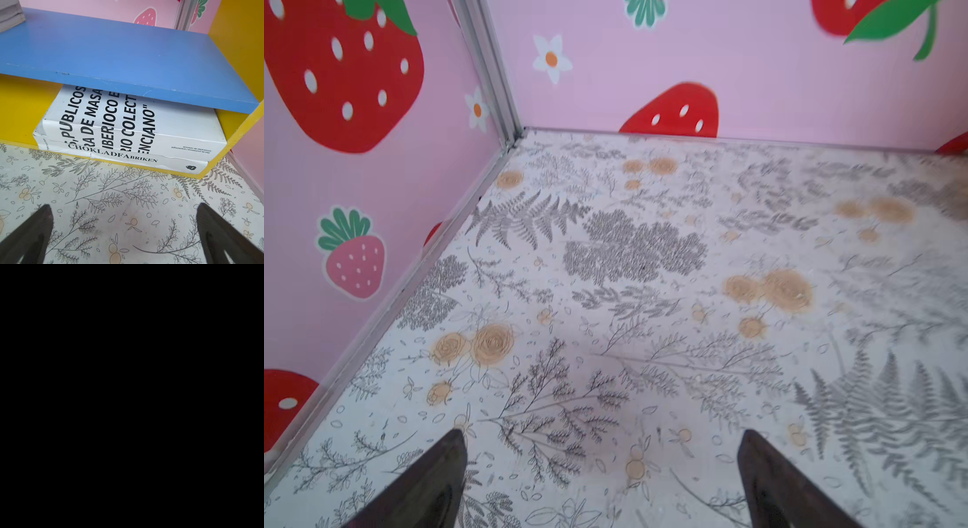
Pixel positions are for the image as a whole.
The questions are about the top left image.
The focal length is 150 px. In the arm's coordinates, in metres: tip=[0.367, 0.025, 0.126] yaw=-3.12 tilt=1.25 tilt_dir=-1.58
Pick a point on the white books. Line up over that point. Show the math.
White books: at (133, 127)
Going straight down, the gripper lands at: (116, 247)
Gap right in the picture ~ 0.014 m
Gap up in the picture ~ 0.096 m
Picture right, in the arm's axes = (cos(yaw), sin(yaw)) = (cos(-3.12), sin(-3.12)) = (-1.000, -0.022)
Picture up, in the arm's axes = (-sin(yaw), cos(yaw)) = (0.022, -1.000)
Move = gap right * picture right + gap up * picture up = 0.014 * (-1.000, -0.022) + 0.096 * (0.022, -1.000) = (-0.012, -0.096) m
Target = tip + move = (0.367, 0.025) + (-0.012, -0.096) = (0.355, -0.071) m
Length of the move = sqrt((-0.012)**2 + (-0.096)**2) = 0.097 m
Lined up before moving (within 0.02 m)? 0.097 >= 0.02, so no
